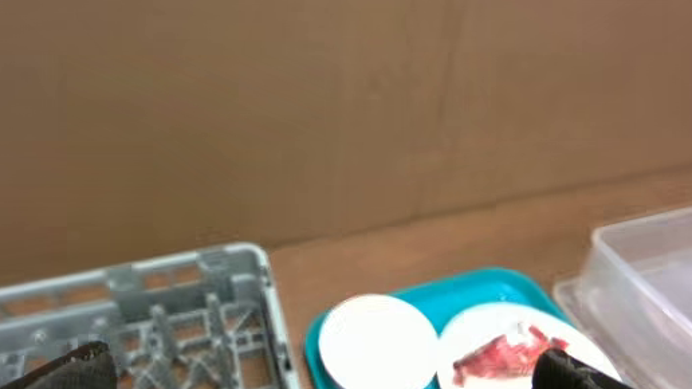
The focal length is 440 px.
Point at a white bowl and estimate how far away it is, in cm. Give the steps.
Pixel: (377, 349)
Edges: (318, 343), (434, 354)
Span in the image = sqrt((434 - 318)**2 + (354 - 343)**2) = 117 px
Actual span ~ 11.8 cm
Distance = focal length * actual span / span in the image = 440 * 11.8 / 117 = 44.4 cm
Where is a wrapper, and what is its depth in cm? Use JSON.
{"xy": [502, 356], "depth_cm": 46.6}
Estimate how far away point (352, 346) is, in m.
0.446
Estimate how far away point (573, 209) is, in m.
0.693
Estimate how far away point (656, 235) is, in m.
0.541
